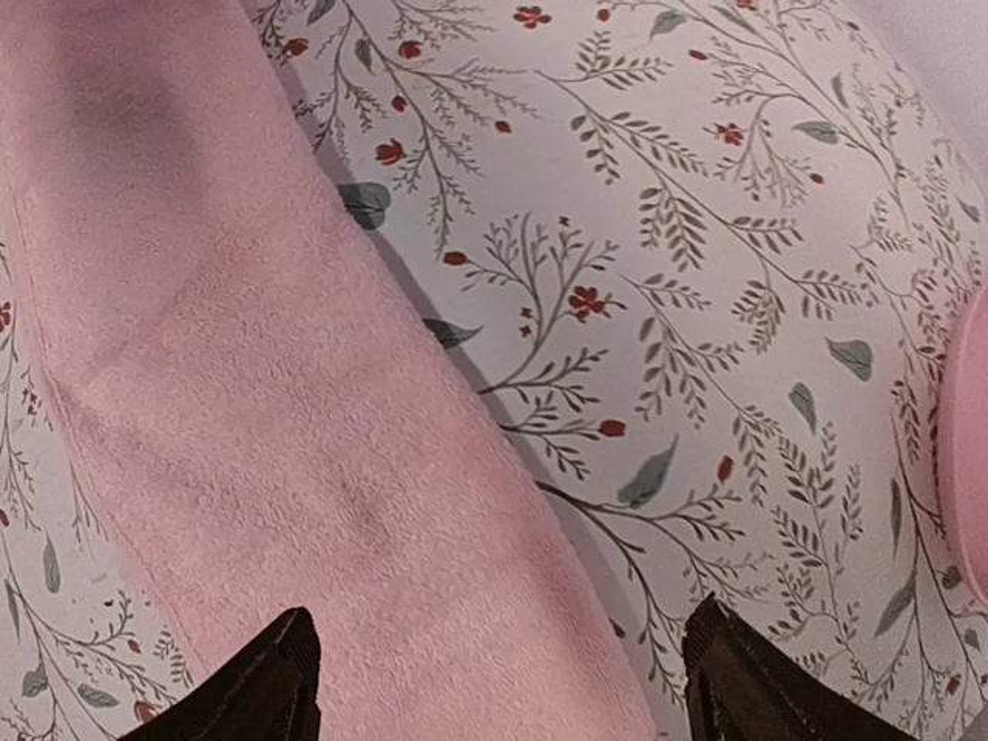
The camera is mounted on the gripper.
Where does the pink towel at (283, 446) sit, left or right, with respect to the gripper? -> For the pink towel, it's left.
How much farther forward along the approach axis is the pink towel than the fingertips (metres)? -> Around 0.084 m forward.
